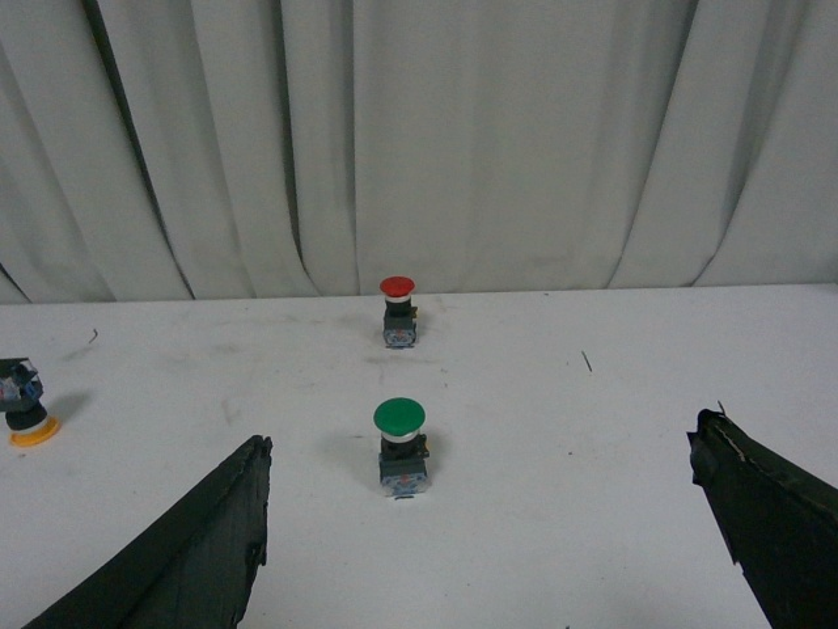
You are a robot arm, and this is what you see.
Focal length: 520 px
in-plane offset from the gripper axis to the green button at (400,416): Left by 23 millimeters; down by 180 millimeters.
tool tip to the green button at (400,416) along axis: 218 millimeters.
